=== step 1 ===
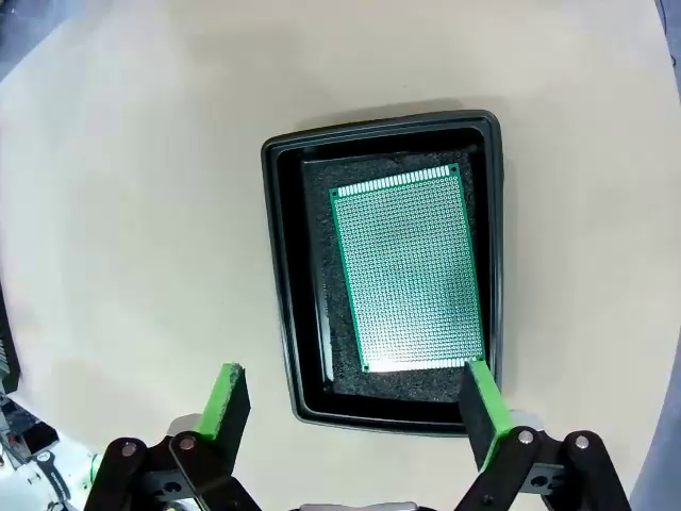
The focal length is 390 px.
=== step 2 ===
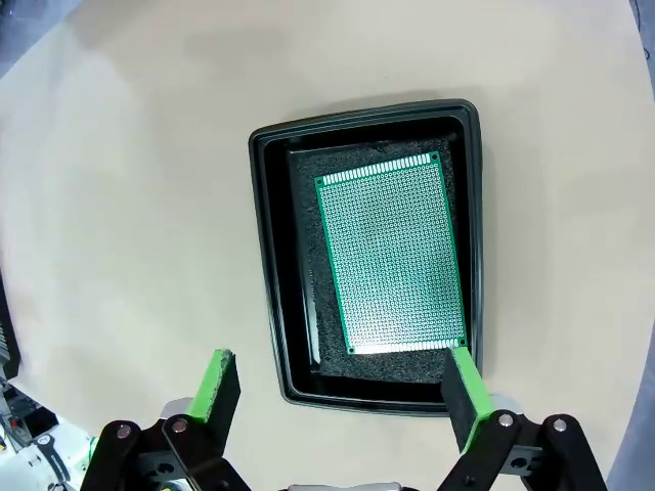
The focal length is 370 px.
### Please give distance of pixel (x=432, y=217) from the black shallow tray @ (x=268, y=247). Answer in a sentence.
The direct distance between pixel (x=432, y=217) and the black shallow tray @ (x=268, y=247) works out to 10.3 centimetres.

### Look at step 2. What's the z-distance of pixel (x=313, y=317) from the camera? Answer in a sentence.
From the lens, pixel (x=313, y=317) is about 25.3 centimetres away.

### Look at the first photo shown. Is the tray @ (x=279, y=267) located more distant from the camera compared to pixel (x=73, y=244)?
no

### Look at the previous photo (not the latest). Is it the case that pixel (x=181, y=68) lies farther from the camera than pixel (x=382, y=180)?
yes

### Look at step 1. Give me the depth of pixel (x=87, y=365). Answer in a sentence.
The z-distance from the camera to pixel (x=87, y=365) is 38.9 centimetres.

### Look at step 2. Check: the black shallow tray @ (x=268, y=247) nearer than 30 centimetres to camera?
yes

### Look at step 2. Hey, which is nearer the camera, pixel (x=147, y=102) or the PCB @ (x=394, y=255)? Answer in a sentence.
In the depth comparison of pixel (x=147, y=102) and the PCB @ (x=394, y=255), the closer one is the PCB @ (x=394, y=255).

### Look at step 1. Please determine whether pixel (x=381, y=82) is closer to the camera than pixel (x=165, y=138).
yes

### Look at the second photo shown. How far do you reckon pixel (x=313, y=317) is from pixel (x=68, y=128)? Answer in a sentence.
Pixel (x=313, y=317) and pixel (x=68, y=128) sit about 35.6 centimetres from each other.

